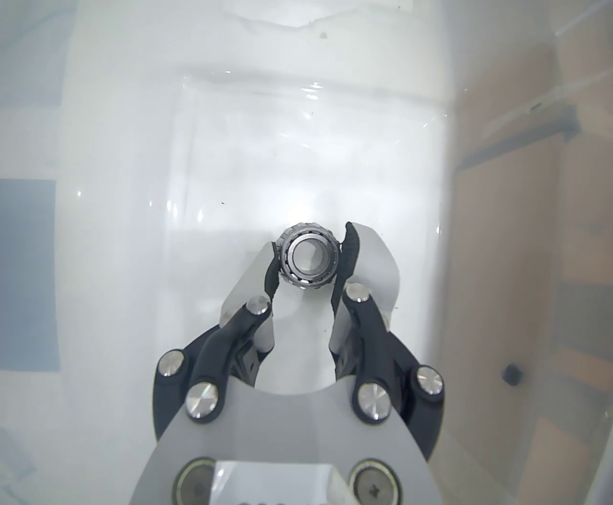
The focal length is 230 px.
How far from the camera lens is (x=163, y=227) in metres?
0.131

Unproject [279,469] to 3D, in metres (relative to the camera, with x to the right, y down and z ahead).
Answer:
(-0.004, 0.046, 0.044)

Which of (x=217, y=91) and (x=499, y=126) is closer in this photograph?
(x=499, y=126)

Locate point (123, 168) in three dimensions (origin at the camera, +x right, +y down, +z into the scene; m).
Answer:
(-0.100, -0.043, 0.126)

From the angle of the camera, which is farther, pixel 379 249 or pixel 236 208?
pixel 236 208

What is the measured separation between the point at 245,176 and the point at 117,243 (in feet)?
0.269

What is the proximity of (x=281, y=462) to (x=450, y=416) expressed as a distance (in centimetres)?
13.3

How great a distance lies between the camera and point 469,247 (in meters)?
0.127

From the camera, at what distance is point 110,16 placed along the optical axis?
0.403ft

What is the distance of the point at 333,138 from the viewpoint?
13.9 centimetres

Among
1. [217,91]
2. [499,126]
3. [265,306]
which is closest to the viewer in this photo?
[265,306]

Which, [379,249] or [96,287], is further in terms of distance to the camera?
[96,287]

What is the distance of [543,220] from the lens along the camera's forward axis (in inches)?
3.52

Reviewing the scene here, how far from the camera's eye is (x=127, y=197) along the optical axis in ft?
0.417

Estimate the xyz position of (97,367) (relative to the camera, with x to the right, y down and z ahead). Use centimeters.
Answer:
(-11.9, 7.3, 12.8)

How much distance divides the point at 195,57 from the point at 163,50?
0.063ft

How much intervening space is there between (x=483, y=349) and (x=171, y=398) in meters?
0.141

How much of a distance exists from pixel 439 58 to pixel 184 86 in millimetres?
162

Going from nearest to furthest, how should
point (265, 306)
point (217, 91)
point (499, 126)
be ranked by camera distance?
point (265, 306) < point (499, 126) < point (217, 91)

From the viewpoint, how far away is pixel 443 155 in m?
0.144

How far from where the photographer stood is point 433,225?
0.145 metres

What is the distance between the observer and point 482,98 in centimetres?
12.0

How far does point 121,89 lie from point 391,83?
0.161 meters
